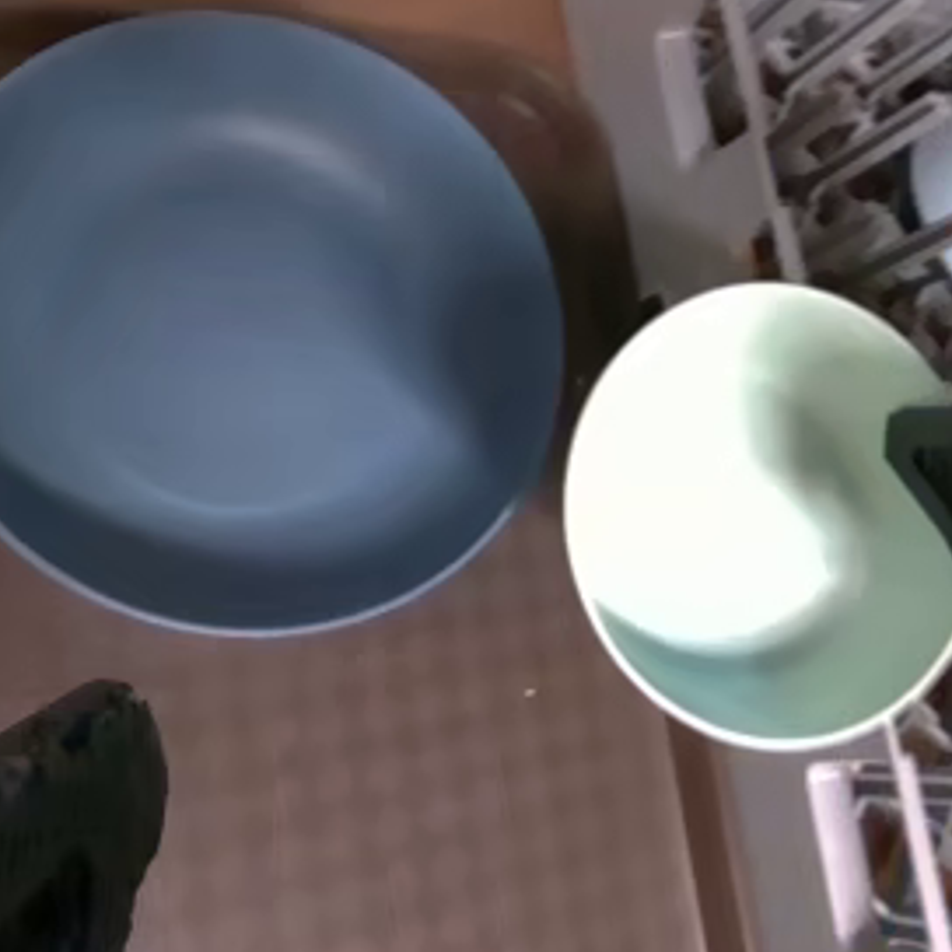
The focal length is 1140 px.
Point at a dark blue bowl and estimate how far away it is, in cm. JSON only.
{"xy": [232, 313], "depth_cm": 39.3}
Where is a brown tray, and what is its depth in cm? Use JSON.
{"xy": [425, 782], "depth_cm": 38.3}
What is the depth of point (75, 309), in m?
0.366
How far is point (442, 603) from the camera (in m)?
0.404
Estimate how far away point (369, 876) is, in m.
0.365
